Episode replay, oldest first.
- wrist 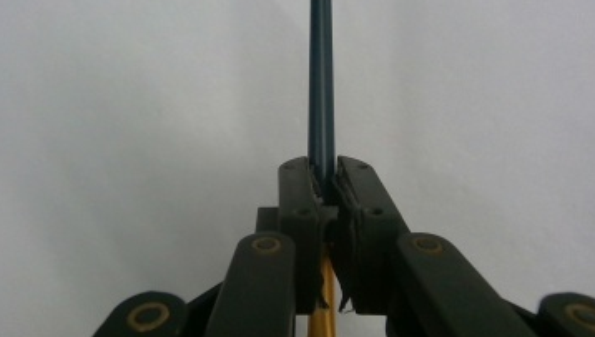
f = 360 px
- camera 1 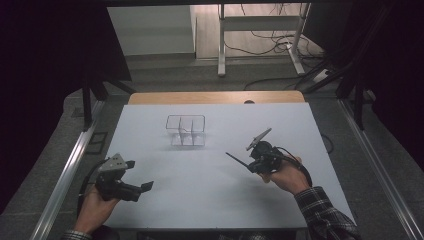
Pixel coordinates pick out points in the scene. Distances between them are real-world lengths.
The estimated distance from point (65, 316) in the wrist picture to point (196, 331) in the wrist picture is 0.134m.
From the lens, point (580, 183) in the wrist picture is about 0.157m away.
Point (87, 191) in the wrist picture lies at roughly 0.163m from the camera.
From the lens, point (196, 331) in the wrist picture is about 0.060m away.
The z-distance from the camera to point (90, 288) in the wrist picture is 0.157m.
